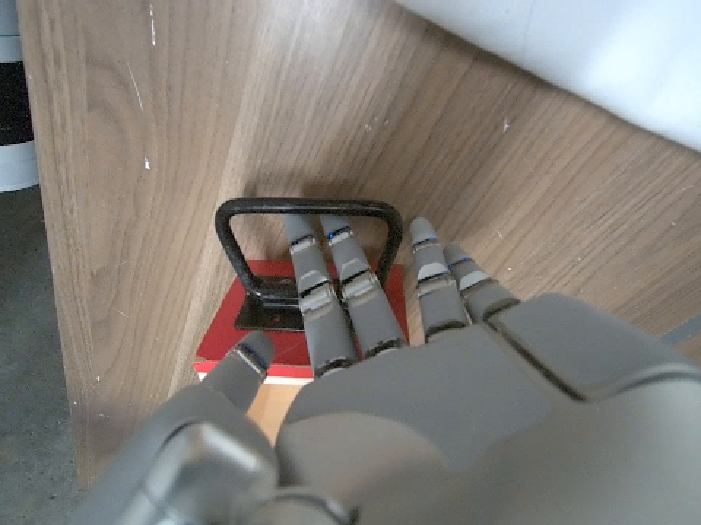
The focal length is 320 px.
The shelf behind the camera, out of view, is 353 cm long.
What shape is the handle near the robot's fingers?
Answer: It is a loop with rounded corners, roughly like a trapezoid.
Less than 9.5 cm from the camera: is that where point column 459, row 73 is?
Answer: no
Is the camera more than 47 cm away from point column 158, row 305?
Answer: no
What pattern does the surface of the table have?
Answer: It has a brown wood grain pattern with a few small pale scuffs.
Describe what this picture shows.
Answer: A grey robotic hand reaches toward a black handle attached to a red-topped object on a wood-grain surface.
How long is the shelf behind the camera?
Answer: 353 cm
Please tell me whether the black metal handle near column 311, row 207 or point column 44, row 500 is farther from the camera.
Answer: point column 44, row 500
